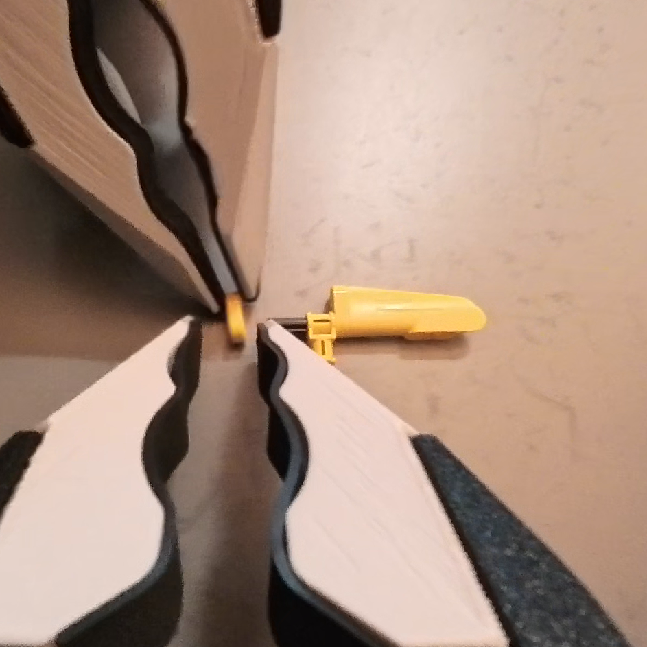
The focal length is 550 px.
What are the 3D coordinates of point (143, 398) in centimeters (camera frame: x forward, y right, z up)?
(9.8, -3.4, -1.4)

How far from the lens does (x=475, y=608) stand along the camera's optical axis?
6.8 cm

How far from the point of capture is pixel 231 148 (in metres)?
0.133

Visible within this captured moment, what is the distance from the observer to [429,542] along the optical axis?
0.076m

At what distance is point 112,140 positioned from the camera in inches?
5.04

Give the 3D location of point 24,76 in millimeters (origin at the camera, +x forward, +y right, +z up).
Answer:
(120, -67, 54)

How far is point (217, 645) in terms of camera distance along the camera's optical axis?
5.13 inches

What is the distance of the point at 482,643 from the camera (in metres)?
0.064

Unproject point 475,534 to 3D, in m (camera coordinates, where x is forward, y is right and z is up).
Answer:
(0.078, 0.020, -0.030)

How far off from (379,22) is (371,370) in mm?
129

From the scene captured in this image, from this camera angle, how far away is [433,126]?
20.1 cm

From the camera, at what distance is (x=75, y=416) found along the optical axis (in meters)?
0.092

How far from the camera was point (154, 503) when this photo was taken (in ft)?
0.249

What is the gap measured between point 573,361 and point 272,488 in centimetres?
9.6
